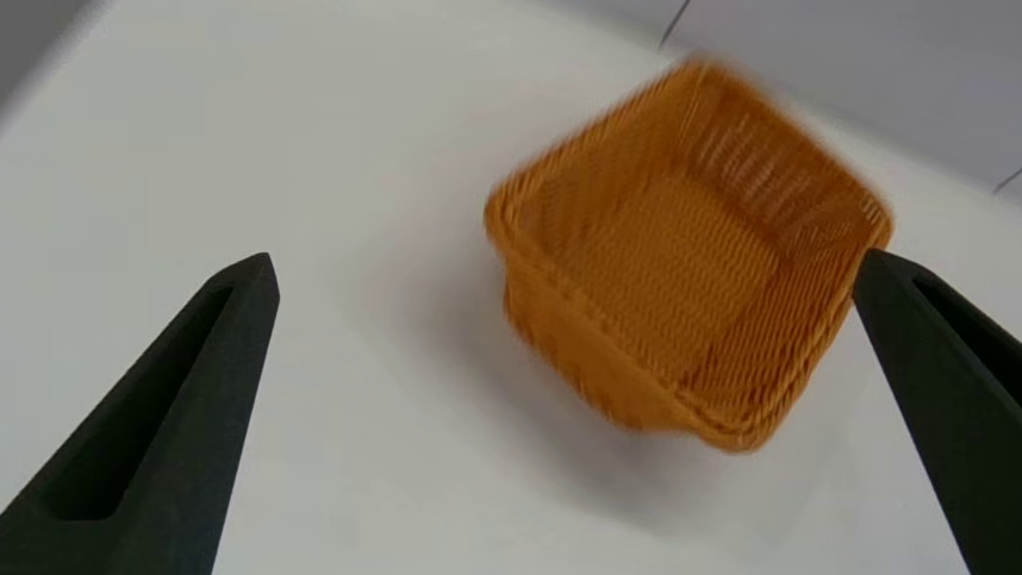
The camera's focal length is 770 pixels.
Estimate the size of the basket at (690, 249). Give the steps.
Real size ≈ 19.6 cm
Edge pixels: (558, 144), (813, 371)
Apparent size = sqrt((813 - 558)^2 + (371 - 144)^2) = 341 px
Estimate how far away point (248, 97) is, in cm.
47.5
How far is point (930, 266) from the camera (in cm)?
67.9
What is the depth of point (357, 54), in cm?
53.0
